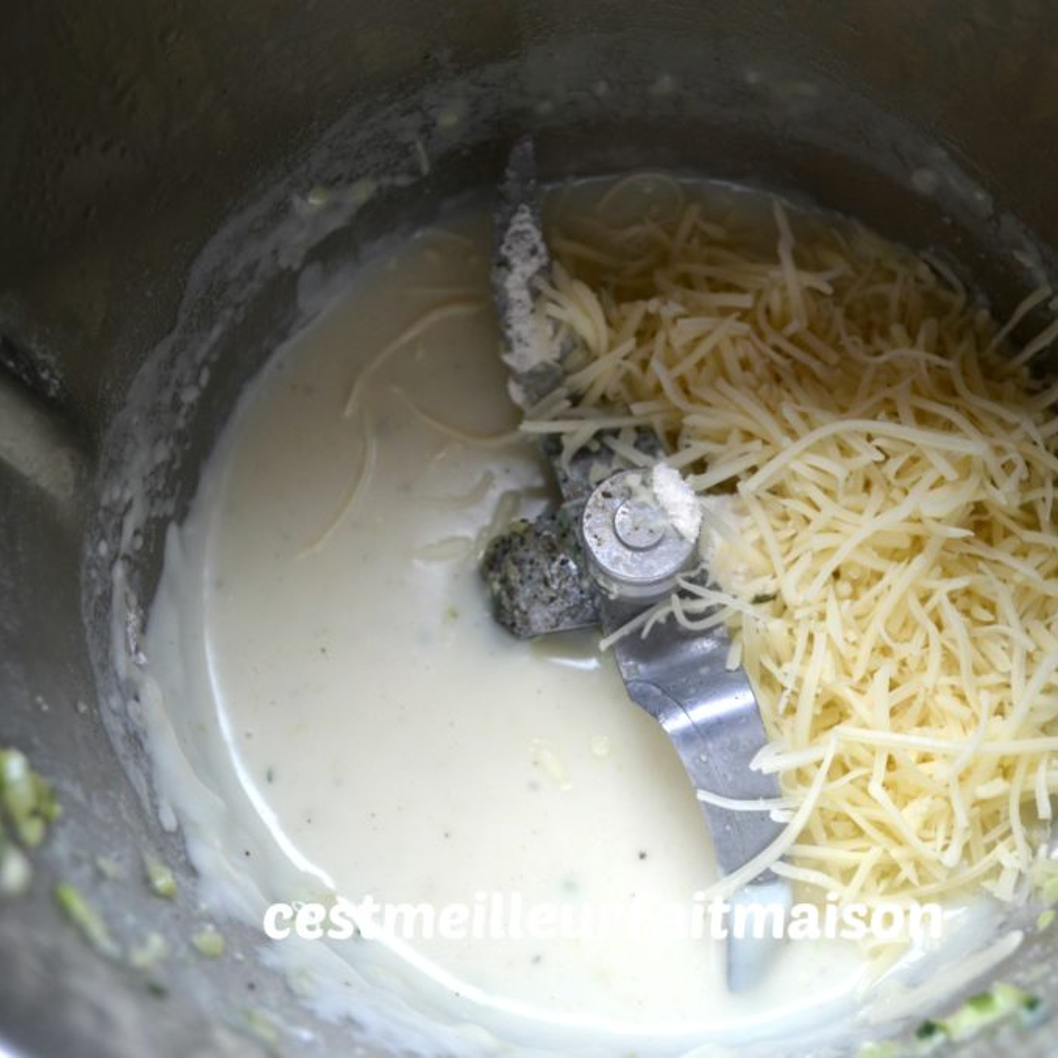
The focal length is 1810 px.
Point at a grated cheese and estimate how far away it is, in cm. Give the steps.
Position in the image: (868, 532)
Opposite edges: (685, 192), (1036, 859)
Span in the image = √((1036 - 685)² + (859 - 192)²) = 754 px
Actual span ≈ 9.5 cm
Distance = focal length · actual span / span in the image = 1810 · 9.5 / 754 = 22.8 cm
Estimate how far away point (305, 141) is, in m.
0.243
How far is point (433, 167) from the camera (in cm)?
25.7
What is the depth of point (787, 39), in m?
0.242
